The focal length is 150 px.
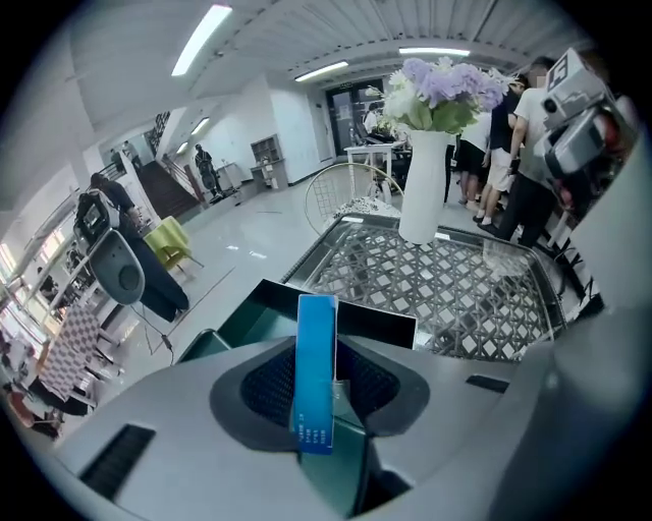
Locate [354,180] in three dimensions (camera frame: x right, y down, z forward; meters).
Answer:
(0.395, -1.032, 1.845)

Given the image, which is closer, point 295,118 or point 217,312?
point 217,312

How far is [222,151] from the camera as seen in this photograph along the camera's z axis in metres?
3.423

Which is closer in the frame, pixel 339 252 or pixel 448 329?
pixel 448 329

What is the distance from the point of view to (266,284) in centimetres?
24.2

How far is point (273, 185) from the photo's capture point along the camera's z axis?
3.283 metres

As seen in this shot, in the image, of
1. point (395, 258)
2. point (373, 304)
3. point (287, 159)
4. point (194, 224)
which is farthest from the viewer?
point (287, 159)

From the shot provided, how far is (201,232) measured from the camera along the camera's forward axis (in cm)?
255.1

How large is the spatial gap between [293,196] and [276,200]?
0.364 m

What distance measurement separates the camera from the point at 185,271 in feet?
5.424

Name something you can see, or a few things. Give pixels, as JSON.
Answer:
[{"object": "blue bandage box", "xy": [316, 371]}]

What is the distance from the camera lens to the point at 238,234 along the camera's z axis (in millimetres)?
2087

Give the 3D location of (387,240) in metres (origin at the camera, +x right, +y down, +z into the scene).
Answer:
(0.160, -0.048, 0.366)

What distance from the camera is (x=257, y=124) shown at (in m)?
2.654

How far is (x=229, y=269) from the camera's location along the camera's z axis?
1.512 metres

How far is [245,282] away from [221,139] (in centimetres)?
455.6

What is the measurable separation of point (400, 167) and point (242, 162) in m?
3.971

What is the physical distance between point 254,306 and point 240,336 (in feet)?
0.172
